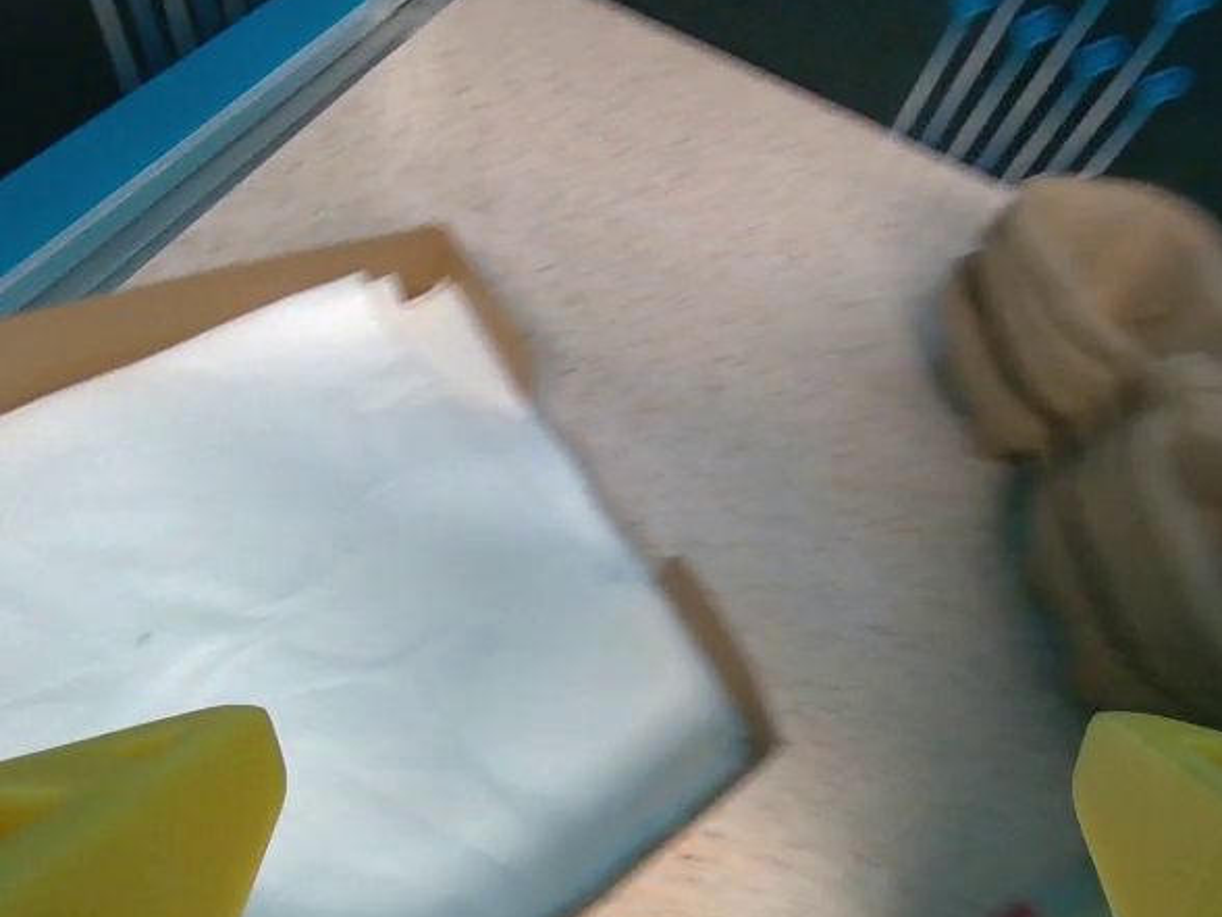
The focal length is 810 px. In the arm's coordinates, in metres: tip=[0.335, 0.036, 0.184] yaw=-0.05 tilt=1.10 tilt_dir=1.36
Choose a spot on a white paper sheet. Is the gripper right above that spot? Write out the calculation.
White paper sheet: pixel (306, 514)
Going straight down, the gripper lands at: (526, 886)
Gap right in the picture: about -0.074 m
Gap up in the picture: about 0.093 m
Picture right, in the arm's axes = (cos(yaw), sin(yaw)) = (cos(-0.05), sin(-0.05)) = (0.999, -0.050)
Picture up, in the arm's axes = (-sin(yaw), cos(yaw)) = (0.050, 0.999)
Move = gap right * picture right + gap up * picture up = -0.074 * (0.999, -0.050) + 0.093 * (0.050, 0.999) = (-0.069, 0.097) m
Target = tip + move = (0.335, 0.036) + (-0.069, 0.097) = (0.266, 0.133) m
Length of the move = sqrt((-0.069)^2 + 0.097^2) = 0.119 m
Lined up (within 0.02 m)? 0.119 >= 0.02, so no
